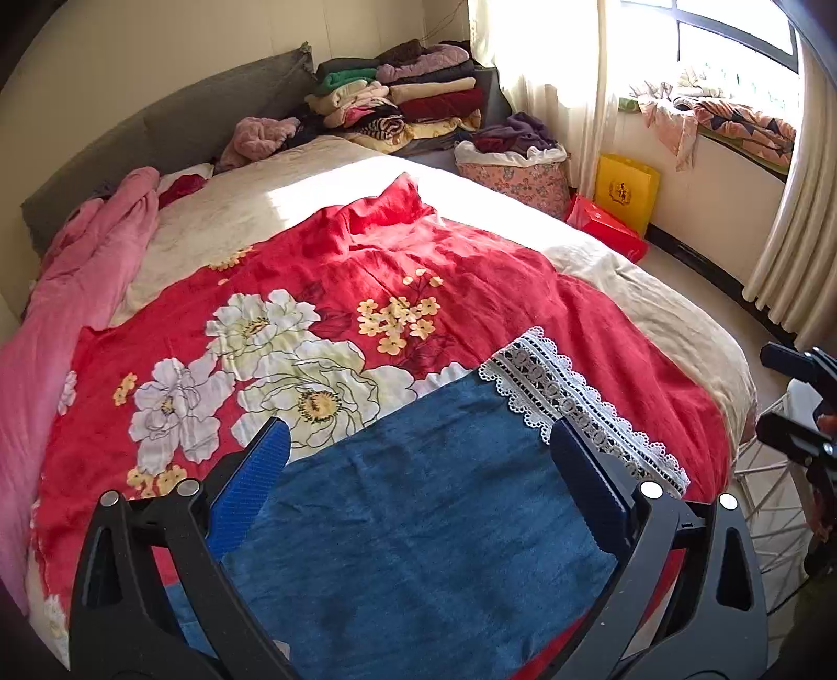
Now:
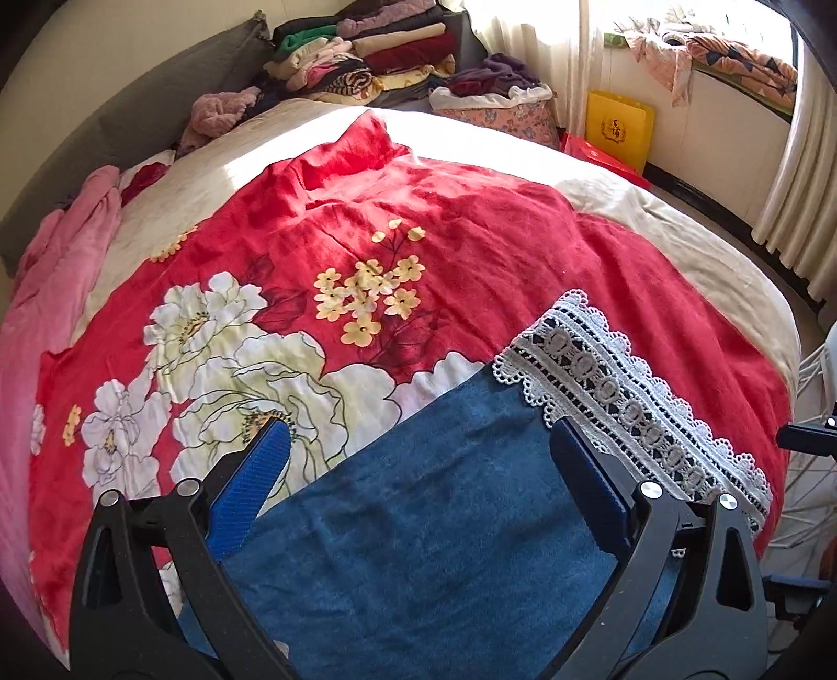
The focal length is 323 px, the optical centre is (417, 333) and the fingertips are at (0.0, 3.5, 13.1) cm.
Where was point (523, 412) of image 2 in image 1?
[495, 399]
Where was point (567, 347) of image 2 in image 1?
[526, 361]
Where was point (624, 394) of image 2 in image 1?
[563, 393]
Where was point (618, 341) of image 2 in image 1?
[562, 361]
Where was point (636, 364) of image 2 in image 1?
[575, 377]
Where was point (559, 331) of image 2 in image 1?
[522, 350]
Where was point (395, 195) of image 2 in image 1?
[422, 249]
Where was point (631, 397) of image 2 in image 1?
[568, 395]
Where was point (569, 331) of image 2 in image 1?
[528, 351]
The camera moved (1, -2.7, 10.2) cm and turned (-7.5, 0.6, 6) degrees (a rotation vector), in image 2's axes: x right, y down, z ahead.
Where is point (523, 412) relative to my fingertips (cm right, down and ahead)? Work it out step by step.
Same point in image 1: (495, 399)
Lens distortion: small
Corrected for the turn = (495, 399) rotated by (7.5, -0.6, -6) degrees = (494, 348)
Disparity in y = 348 − 412 = -64 px
Pixels from centre = 348 − 333 = 15 px
Depth = (focal length × move down − pixels from centre × move ahead) ÷ disparity = (323 × (-2.7) − 15 × 10.2) ÷ (-64) = (-872.1 − 153) ÷ (-64) = -1025.1 ÷ (-64) = 16.0 cm
Right of the camera ≈ 5.5 cm
Down from the camera ≈ 4.2 cm
From the fingertips = (right, down, depth) − fingertips = (5.5, 4.2, 16.0) − (0.0, 3.5, 13.1) = (5.5, 0.7, 2.9) cm
Between the fingers? no
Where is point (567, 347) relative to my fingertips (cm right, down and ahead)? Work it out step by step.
Same point in image 1: (526, 361)
Lens distortion: too large to triangulate
Estimated depth ≈ 15.5 cm
Right of the camera ≈ 7.8 cm
Down from the camera ≈ 0.7 cm
From the fingertips = (right, down, depth) − fingertips = (7.8, 0.7, 15.5) − (0.0, 3.5, 13.1) = (7.8, -2.8, 2.4) cm
Between the fingers? no
